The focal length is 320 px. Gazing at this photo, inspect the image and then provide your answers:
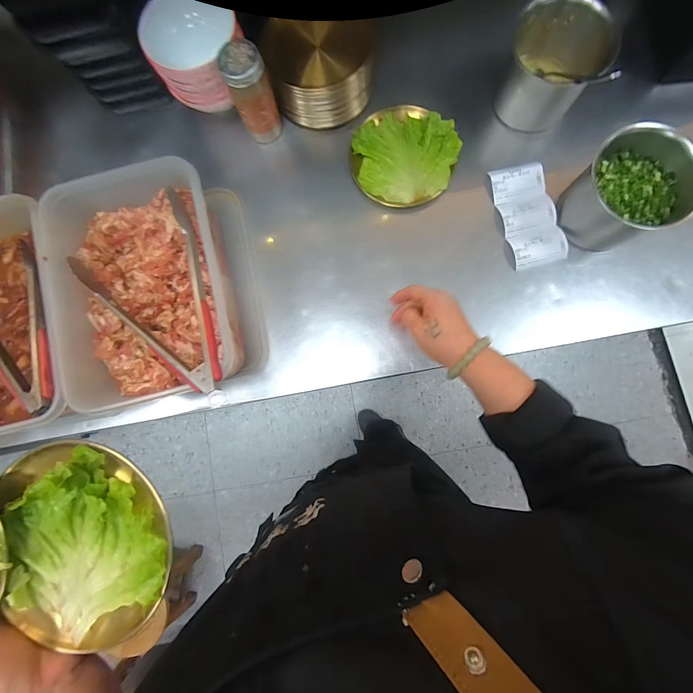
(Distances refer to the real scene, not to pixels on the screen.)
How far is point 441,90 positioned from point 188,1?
39.1cm

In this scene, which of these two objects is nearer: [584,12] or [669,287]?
[584,12]

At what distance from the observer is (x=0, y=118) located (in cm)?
54.1

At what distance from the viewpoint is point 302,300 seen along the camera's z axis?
50.8 cm

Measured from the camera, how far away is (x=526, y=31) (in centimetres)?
45.7

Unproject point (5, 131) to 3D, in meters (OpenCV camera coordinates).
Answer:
(-0.579, -0.365, 0.548)

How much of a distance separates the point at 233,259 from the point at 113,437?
1.192m

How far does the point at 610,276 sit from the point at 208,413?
1.300 metres

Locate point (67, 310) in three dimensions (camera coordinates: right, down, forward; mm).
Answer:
(-358, -47, 414)

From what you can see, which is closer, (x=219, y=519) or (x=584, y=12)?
(x=584, y=12)

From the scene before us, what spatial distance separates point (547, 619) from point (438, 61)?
0.714m

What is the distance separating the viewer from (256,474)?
127.4cm

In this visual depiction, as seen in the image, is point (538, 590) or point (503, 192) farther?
point (503, 192)

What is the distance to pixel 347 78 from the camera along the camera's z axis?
0.498 metres

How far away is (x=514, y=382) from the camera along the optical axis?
0.310m

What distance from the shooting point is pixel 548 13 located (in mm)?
451

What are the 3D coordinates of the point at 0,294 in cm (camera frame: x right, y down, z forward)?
(-51.0, -7.7, 47.6)

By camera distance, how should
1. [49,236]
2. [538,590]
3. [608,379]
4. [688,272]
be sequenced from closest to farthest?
[538,590] → [49,236] → [688,272] → [608,379]

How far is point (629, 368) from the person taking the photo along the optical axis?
4.055ft

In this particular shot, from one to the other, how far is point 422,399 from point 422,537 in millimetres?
1103

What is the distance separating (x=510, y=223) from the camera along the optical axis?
0.489m

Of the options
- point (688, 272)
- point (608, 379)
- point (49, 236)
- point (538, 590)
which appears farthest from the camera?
point (608, 379)

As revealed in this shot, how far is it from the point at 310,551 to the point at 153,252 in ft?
1.388
